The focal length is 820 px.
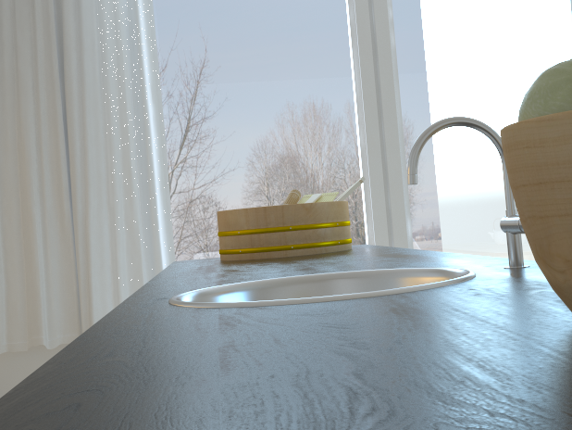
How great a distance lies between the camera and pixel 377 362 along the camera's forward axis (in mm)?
490

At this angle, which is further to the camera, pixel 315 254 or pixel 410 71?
pixel 410 71

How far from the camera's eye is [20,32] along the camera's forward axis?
11.5 feet

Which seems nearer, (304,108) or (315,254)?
(315,254)

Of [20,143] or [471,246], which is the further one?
[471,246]

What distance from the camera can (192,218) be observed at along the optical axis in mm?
3698

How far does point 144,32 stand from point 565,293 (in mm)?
3229

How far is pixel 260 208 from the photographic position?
2185 millimetres

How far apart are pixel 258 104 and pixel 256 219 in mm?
1628

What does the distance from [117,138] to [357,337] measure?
119 inches

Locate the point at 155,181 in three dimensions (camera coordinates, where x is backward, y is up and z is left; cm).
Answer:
(-352, 14, 55)

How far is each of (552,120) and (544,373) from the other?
165 millimetres

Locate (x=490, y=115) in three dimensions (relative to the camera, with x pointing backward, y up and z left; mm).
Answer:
(-3825, 474, -972)

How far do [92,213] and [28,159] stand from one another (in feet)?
1.13

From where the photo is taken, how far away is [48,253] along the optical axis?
3.46 m

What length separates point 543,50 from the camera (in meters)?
3.85

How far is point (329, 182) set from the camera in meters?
3.75

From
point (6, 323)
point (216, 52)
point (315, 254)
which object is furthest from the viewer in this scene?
point (216, 52)

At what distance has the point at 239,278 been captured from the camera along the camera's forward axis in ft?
4.69

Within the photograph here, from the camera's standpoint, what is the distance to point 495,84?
383 centimetres

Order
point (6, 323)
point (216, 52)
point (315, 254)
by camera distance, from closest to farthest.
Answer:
point (315, 254) < point (6, 323) < point (216, 52)

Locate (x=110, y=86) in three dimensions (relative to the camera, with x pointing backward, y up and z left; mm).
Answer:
(-3490, 539, 733)

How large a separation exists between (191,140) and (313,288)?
8.25 ft
